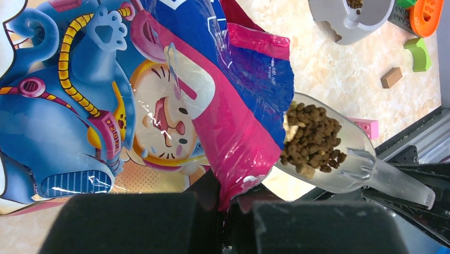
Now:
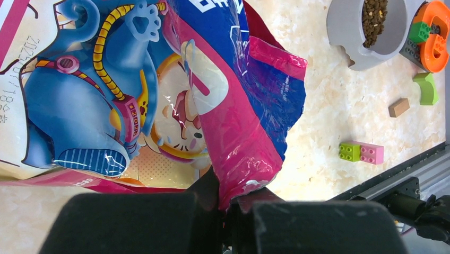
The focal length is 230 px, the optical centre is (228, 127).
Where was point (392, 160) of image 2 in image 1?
[389, 131]
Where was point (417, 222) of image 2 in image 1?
hidden
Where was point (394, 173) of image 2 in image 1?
[392, 143]
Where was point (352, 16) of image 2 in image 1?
out of view
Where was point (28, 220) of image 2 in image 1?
[26, 239]
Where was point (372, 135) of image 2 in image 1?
[366, 109]
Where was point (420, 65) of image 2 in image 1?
[410, 31]
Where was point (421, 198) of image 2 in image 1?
[420, 165]
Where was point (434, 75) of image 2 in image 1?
[426, 40]
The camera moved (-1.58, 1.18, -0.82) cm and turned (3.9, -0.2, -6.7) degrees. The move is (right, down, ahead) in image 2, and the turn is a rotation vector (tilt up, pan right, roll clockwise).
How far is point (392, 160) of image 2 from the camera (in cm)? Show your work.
Match in image 1: (389, 131)
Lens distortion: small
With the camera's turn undone = (389, 131) rotated by (-3.9, 0.2, 6.7) degrees = (389, 166)
Parallax in y = 166 - 160 = 6 px, too small to triangulate
Depth ≈ 53.3 cm
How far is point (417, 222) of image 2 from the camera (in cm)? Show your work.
Match in image 1: hidden, so can't triangulate
Depth ≈ 45.1 cm
